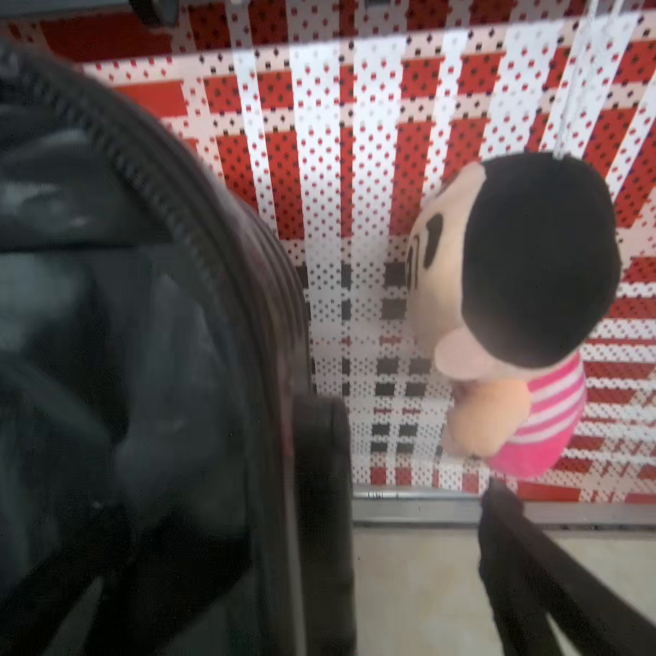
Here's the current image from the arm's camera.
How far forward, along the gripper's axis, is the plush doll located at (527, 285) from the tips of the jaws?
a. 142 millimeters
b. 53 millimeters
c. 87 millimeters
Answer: c.
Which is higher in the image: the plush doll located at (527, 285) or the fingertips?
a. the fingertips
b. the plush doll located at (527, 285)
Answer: b.
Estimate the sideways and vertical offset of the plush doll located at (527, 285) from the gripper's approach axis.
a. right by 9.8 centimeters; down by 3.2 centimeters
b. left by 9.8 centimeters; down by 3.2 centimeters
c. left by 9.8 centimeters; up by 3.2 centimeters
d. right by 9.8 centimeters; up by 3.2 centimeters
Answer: d.
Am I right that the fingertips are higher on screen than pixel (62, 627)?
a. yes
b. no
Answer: a.
